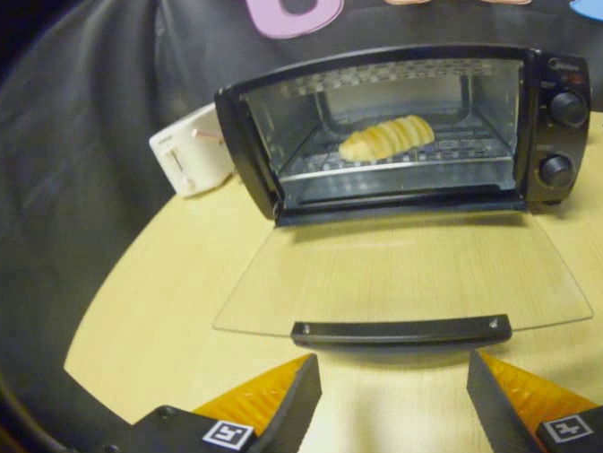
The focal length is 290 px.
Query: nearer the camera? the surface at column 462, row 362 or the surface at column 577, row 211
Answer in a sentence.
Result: Of the surface at column 462, row 362 and the surface at column 577, row 211, nearest the camera position is the surface at column 462, row 362.
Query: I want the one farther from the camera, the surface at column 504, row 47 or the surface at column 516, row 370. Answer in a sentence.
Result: Out of the surface at column 504, row 47 and the surface at column 516, row 370, the one further from the camera is the surface at column 504, row 47.
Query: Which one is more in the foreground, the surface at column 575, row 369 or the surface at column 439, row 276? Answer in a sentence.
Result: Between the surface at column 439, row 276 and the surface at column 575, row 369, the nearer to the camera turns out to be the surface at column 575, row 369.
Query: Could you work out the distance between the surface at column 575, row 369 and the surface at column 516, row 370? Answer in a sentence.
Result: Measured in 3D, the distance from the surface at column 575, row 369 to the surface at column 516, row 370 is 10.7 cm.
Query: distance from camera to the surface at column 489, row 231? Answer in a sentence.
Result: In camera coordinates, the surface at column 489, row 231 has a depth of 24.6 cm.
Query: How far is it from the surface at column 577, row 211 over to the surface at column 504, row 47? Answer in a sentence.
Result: The 3D distance between the surface at column 577, row 211 and the surface at column 504, row 47 comes to 23.0 cm.
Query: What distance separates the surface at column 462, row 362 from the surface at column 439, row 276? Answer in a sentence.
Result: A string stretched from the surface at column 462, row 362 to the surface at column 439, row 276 would measure 9.1 cm.
